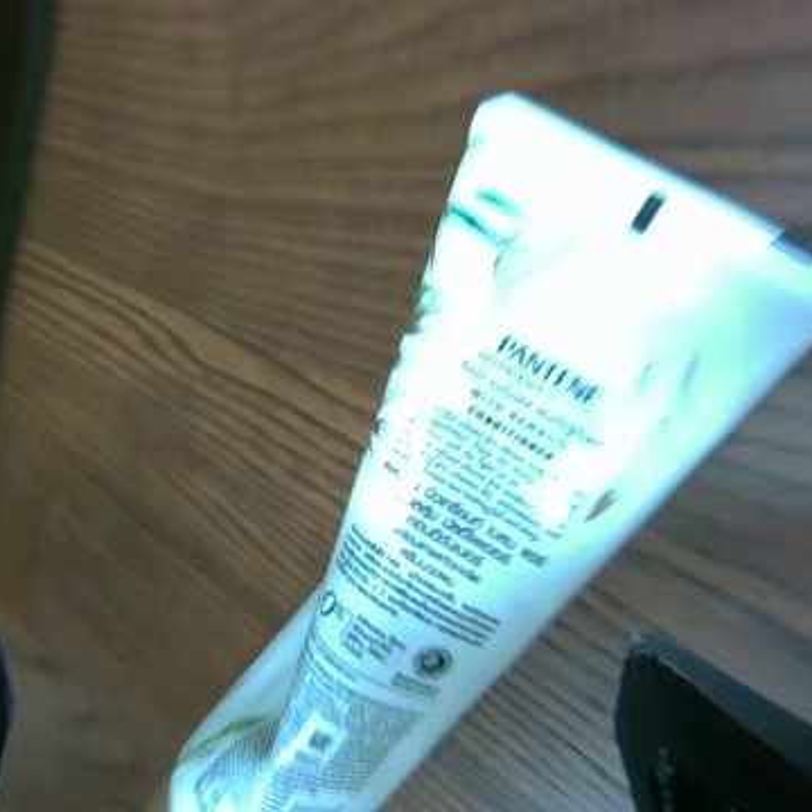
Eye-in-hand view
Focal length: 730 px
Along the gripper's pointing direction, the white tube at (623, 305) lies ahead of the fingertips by 5.2 cm.
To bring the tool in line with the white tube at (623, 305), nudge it right.
